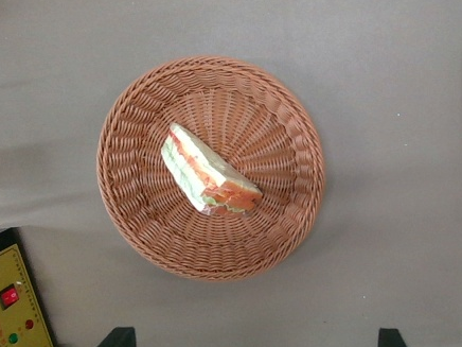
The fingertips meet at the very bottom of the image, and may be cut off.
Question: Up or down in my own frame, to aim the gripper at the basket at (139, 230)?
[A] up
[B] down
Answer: B

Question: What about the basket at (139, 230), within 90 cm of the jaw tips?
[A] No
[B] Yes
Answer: B

